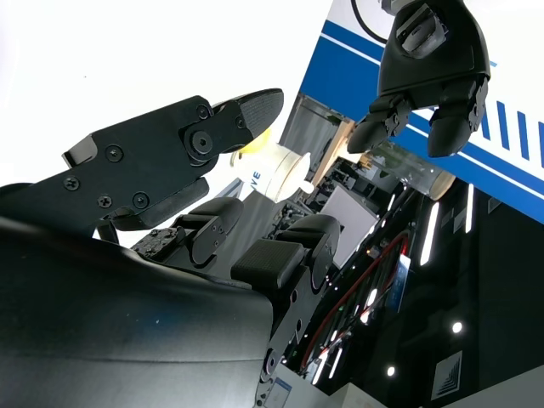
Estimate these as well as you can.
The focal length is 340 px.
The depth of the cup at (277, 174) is 25 inches.
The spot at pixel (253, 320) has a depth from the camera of 3 inches.
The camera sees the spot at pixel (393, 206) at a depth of 202 inches.
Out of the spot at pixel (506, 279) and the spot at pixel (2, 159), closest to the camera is the spot at pixel (2, 159).
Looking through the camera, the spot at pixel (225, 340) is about 3 inches away.
